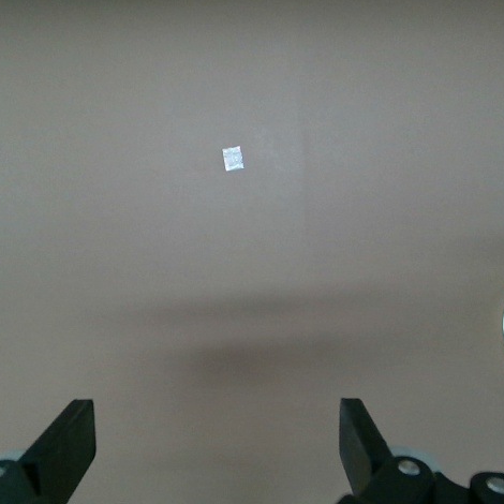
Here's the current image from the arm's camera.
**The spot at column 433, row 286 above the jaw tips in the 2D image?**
Yes.

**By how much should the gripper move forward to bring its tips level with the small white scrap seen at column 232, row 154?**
Estimated 15.7in.

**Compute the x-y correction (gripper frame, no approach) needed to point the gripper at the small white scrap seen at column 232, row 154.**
You'd move 0.2in left and 6.1in up.

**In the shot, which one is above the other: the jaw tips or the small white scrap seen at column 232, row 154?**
The small white scrap seen at column 232, row 154 appears above the jaw tips in the shot.

